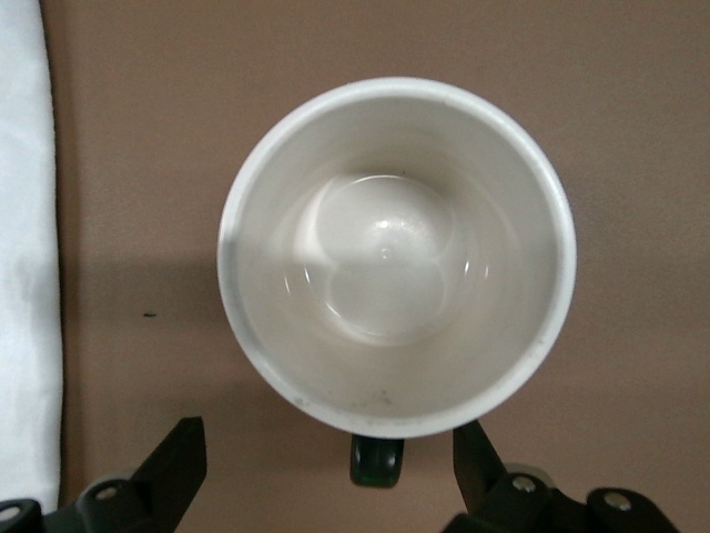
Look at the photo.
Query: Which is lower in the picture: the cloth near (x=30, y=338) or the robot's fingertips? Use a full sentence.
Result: The robot's fingertips are lower in the picture.
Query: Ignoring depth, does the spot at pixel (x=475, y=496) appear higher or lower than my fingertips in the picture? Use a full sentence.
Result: The spot at pixel (x=475, y=496) is lower in the picture.
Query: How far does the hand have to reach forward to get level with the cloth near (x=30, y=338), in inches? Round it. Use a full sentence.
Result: Counting only the direction the gripper points, the cloth near (x=30, y=338) is ahead of the jaw tips by 2 in.
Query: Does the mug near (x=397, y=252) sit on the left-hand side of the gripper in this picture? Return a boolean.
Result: false
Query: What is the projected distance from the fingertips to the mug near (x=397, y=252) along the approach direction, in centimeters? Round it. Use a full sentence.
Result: Ignoring sideways offset, the mug near (x=397, y=252) is ahead of the fingertips along the gripper's axis by 4 cm.
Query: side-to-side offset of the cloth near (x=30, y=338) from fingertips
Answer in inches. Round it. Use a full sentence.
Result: Relative to the jaws, the side-to-side position of the cloth near (x=30, y=338) is 6 in left.
